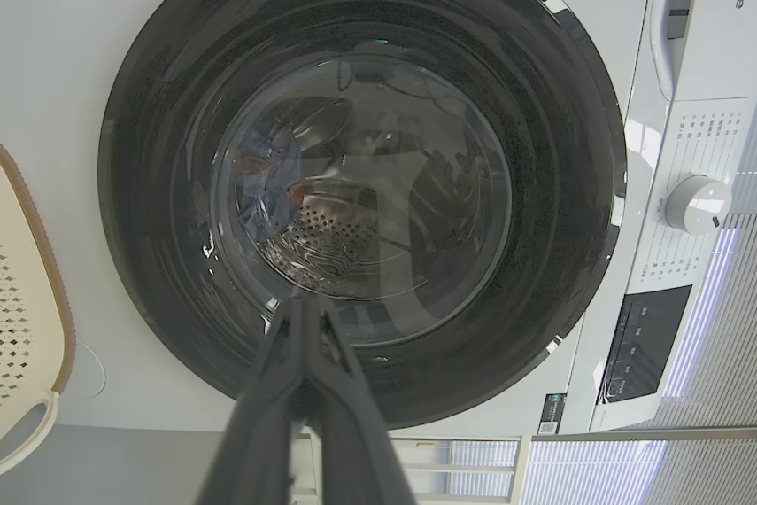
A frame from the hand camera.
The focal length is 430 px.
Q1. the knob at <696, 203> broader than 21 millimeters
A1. Yes

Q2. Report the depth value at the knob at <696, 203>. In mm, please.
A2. About 346 millimeters

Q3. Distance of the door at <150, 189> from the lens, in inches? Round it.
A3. About 14 inches

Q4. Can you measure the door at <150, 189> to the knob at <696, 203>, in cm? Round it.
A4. About 46 centimeters

